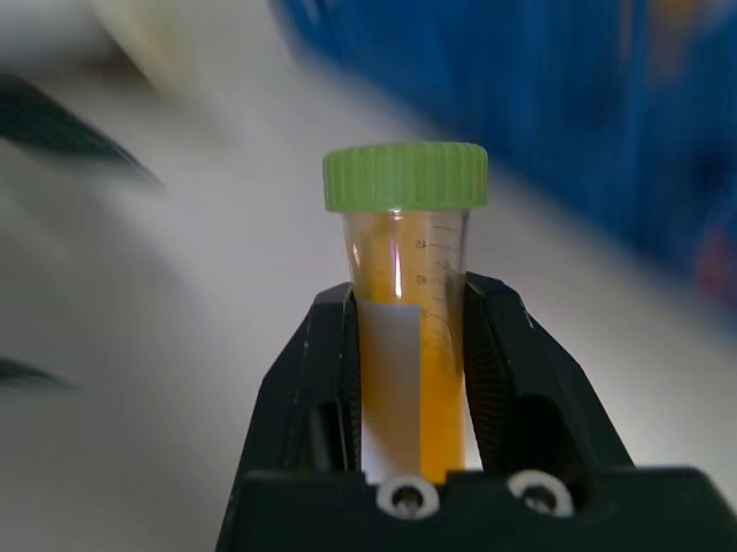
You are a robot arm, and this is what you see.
Prompt: what's the real distance point column 544, row 430 to point column 280, row 391
[1] 0.021 meters
[2] 0.038 meters
Response: 2

Prompt: Which is closest to the camera between point column 443, row 451 and point column 544, row 430?
[1] point column 443, row 451
[2] point column 544, row 430
Response: 2

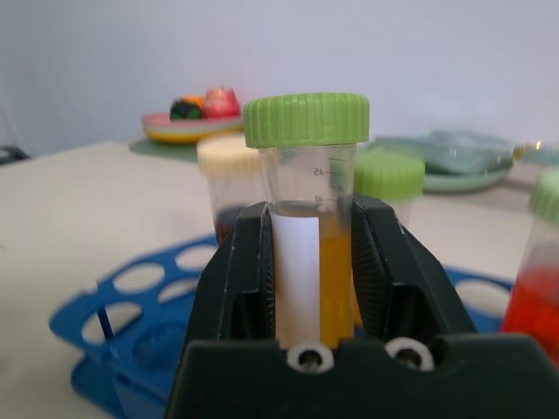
Prompt: what's the real distance point column 37, row 48 to the yellow test tube at column 307, row 253
[1] 0.608 meters
[2] 3.801 meters
[3] 2.063 meters
[4] 1.120 meters
Response: 4

Prompt: Which is closest to the camera between the yellow test tube at column 307, row 253 and point column 406, row 184?
[1] point column 406, row 184
[2] the yellow test tube at column 307, row 253
Response: 2

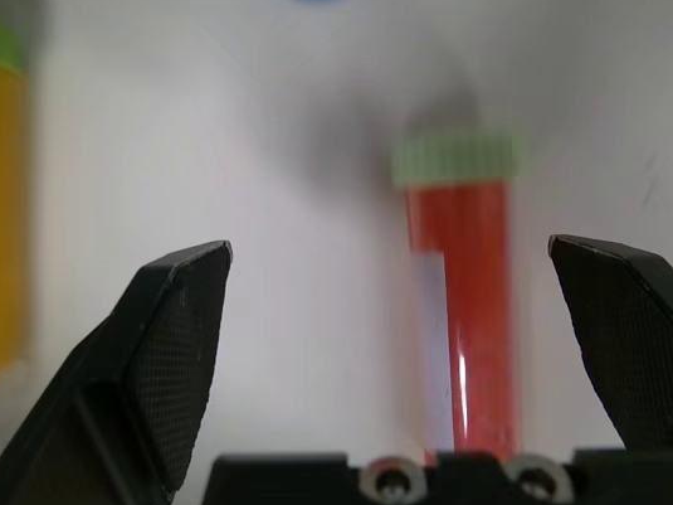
Prompt: what's the real distance the red tube at column 464, row 300 to point column 250, row 180
[1] 0.039 meters
[2] 0.071 meters
[3] 0.021 meters
[4] 0.131 meters
Response: 2

Prompt: Which is closest to the camera between the red tube at column 464, row 300 and point column 625, row 312?
[1] the red tube at column 464, row 300
[2] point column 625, row 312
Response: 2

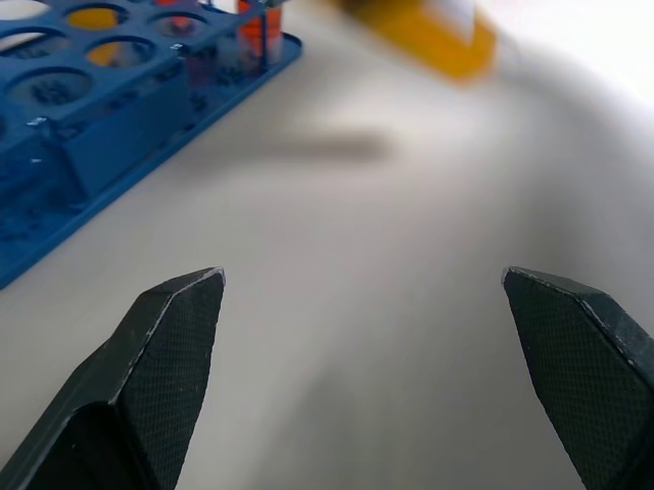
Prompt: what's the real distance point column 83, row 55 to the rack at column 93, row 132
[1] 0.039 meters
[2] 0.018 meters
[3] 0.009 meters
[4] 0.004 meters
Response: 1

Prompt: Which is closest to the camera between point column 132, row 22 and point column 43, row 230?
[1] point column 132, row 22
[2] point column 43, row 230
Response: 2

